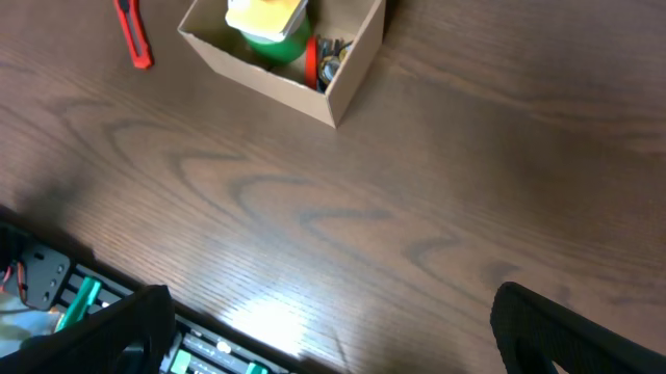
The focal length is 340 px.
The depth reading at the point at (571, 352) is 0.065m.
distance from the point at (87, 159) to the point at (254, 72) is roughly 0.287m
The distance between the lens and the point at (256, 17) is 0.358m.
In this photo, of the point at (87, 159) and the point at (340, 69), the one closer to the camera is the point at (340, 69).
